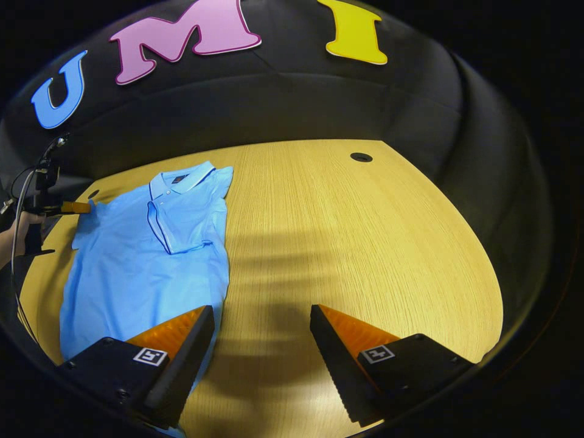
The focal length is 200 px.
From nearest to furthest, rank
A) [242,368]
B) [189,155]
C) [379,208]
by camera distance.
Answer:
[242,368] < [379,208] < [189,155]

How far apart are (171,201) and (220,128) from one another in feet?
0.892

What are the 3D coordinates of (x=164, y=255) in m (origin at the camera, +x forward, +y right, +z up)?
(0.222, -0.173, -0.057)

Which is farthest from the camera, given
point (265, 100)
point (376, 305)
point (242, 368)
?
point (265, 100)

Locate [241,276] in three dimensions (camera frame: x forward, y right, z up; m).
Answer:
(0.204, -0.055, -0.073)

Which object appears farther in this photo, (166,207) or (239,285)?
(166,207)

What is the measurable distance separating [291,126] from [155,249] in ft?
1.496

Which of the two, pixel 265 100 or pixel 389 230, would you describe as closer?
pixel 389 230

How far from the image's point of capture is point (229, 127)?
448 millimetres

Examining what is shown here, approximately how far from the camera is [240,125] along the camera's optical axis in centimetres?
44.8

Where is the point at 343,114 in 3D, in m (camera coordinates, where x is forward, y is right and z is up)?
(0.439, 0.149, 0.311)

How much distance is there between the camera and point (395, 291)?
0.178 meters

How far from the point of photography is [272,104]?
0.402 metres

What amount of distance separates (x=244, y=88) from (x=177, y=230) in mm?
385

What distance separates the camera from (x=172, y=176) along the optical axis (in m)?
0.403

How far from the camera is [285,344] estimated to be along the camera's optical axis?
0.473ft

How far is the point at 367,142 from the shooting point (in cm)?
50.5

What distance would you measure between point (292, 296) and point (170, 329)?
0.126 meters

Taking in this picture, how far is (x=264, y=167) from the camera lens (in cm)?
40.1

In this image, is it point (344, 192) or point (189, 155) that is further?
point (189, 155)

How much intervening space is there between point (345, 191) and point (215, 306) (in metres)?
0.270

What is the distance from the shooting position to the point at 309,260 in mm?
219

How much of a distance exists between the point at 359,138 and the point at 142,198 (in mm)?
603
